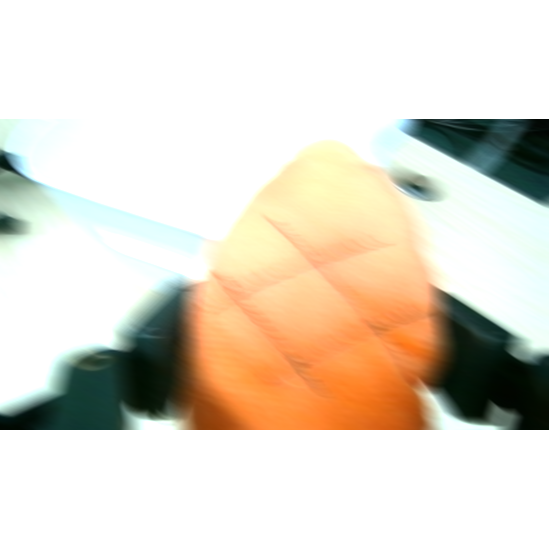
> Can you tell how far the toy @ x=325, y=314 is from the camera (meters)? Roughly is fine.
0.07 m.
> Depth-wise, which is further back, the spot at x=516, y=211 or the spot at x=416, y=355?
The spot at x=516, y=211.
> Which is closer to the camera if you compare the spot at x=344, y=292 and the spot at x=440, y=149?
The spot at x=344, y=292.
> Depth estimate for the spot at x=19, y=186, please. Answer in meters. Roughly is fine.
0.36 m.
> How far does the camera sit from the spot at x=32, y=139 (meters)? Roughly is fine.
0.17 m.
